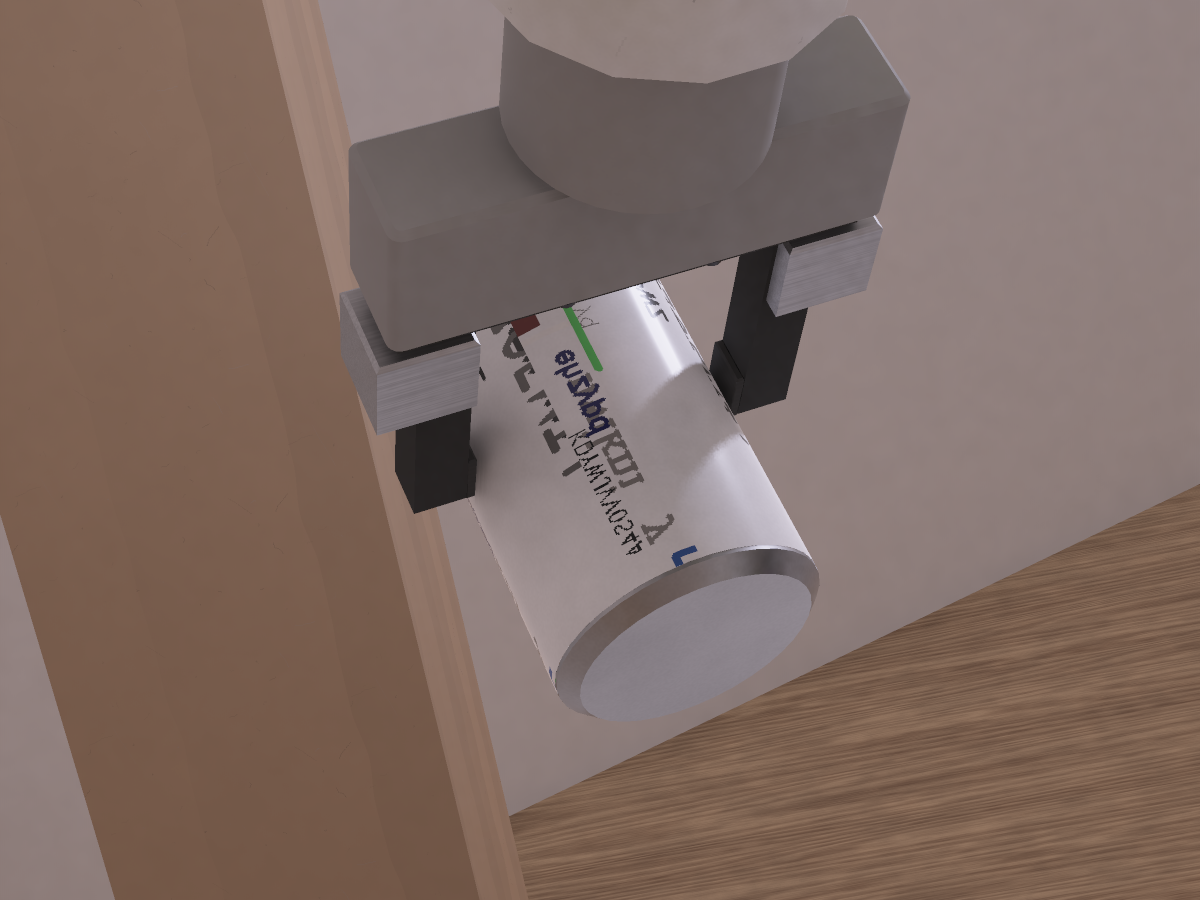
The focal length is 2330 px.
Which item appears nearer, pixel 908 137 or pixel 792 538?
pixel 792 538

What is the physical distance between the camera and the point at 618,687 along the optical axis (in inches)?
20.88

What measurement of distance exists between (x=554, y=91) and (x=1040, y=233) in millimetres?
2991

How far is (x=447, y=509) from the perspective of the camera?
9.453ft

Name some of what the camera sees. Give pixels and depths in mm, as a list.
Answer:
- can (630, 509): 514 mm

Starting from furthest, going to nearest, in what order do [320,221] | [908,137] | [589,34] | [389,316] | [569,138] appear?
[908,137] > [320,221] > [389,316] > [569,138] > [589,34]

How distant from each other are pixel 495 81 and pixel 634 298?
230.8cm

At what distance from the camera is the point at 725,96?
42.7cm

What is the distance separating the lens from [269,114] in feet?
4.001

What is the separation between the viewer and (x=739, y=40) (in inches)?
15.78

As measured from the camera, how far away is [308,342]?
49.57 inches

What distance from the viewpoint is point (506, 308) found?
47.7 centimetres

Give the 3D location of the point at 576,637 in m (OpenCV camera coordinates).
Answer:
(-0.005, 0.041, 0.513)

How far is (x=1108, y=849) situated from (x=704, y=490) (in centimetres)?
223.7

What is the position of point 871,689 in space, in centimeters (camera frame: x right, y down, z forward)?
(36.8, 32.5, 315.1)

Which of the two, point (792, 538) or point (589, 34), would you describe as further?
point (792, 538)

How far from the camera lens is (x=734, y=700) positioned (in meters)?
3.179

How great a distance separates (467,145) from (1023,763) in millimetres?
2512
